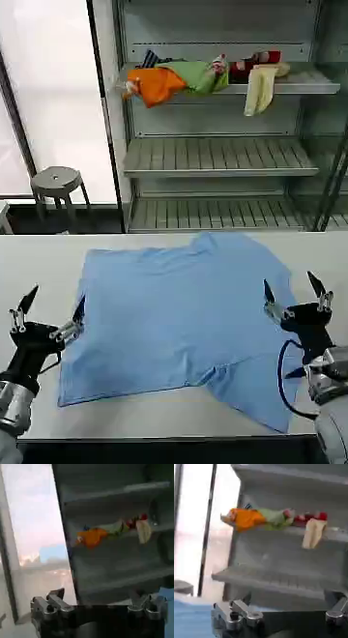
Prompt: How far away does the shirt located at 248,519 sit from the point where this was shot? A rough figure will do.
Response: ~1.1 m

Prompt: Guess how far the spot at pixel 271,536 is from the lens. A rough figure will do.
Response: ~1.5 m

Prompt: how far is the spot at pixel 308,498 from the shirt located at 248,519 in real life
A rough figure will do.
Response: ~0.6 m

Prompt: Find the distance between the spot at pixel 241,494 and the spot at pixel 271,536. A rough figure will do.
Response: ~0.4 m

